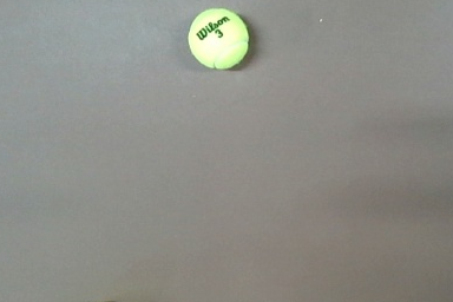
Q1. Does the ball at x=217, y=37 measure less than 2 inches from side to side?
A1. nope

